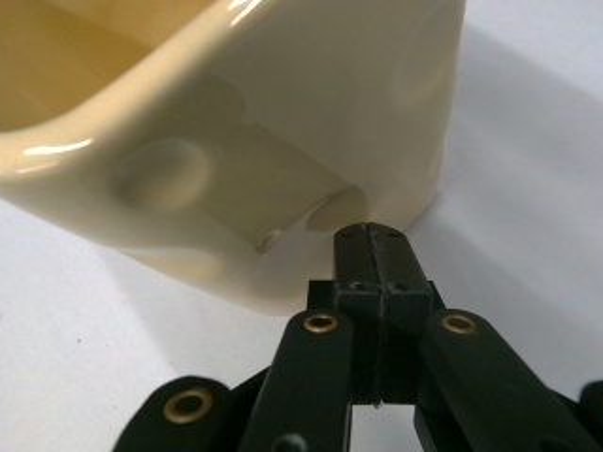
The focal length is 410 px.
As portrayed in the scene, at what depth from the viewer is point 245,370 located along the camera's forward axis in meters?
0.135

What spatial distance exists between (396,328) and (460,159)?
8.6cm

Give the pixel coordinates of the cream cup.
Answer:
(208,142)

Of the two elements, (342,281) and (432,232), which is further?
(432,232)

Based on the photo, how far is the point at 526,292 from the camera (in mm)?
120

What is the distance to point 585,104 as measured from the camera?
0.135 meters

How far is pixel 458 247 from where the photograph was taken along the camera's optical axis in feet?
0.428

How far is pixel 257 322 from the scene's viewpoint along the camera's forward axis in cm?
14.0

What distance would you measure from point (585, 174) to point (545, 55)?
49 millimetres

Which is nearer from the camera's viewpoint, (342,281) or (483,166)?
(342,281)

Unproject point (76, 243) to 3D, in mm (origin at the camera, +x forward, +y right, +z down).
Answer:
(171, -91, 7)

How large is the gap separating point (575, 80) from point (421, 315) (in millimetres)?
119

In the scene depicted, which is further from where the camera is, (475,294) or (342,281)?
(475,294)

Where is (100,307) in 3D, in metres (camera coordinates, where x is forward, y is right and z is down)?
(0.157, -0.075, 0.031)

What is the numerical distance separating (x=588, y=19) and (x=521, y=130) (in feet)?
0.174

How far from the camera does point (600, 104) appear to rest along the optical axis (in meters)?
0.133

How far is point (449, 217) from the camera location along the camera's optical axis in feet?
0.442

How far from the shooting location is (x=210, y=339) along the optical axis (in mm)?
142
